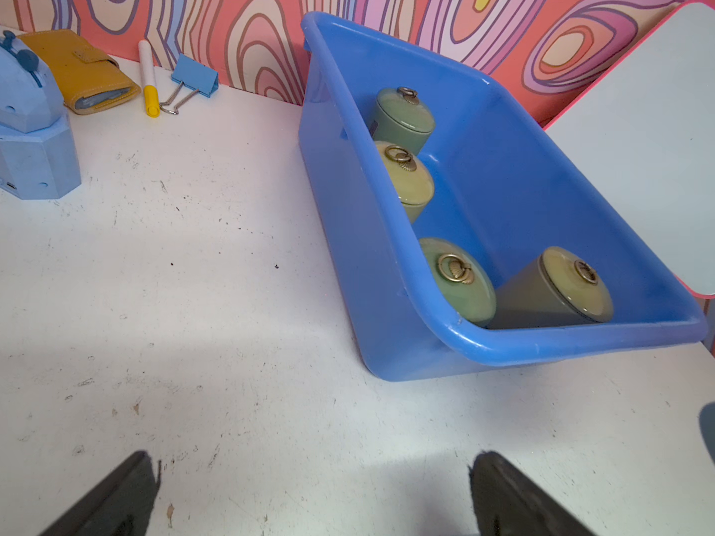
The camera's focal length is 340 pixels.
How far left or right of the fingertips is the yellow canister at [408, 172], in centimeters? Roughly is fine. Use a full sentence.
Centering the tool tip on the yellow canister at [408, 172] calls for a sideways translation of 9 cm right.
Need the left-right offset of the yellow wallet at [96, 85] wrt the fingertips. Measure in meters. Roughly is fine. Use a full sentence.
Measured sideways from the fingers, the position of the yellow wallet at [96, 85] is 0.22 m left.
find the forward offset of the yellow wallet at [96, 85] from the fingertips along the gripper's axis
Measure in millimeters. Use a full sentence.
Moving straight along its axis, the tool tip reaches the level of the yellow wallet at [96, 85] after 328 mm.
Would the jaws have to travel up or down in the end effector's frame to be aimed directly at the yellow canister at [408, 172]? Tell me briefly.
It's up in the gripper's frame.
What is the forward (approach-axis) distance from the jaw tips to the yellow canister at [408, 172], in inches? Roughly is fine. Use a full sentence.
Moving straight along its axis, the tool tip reaches the level of the yellow canister at [408, 172] after 10 in.
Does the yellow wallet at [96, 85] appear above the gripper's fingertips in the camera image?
Yes.
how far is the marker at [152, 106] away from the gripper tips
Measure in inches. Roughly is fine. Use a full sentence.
From the fingertips, the distance to the marker at [152, 106] comes to 16 in.
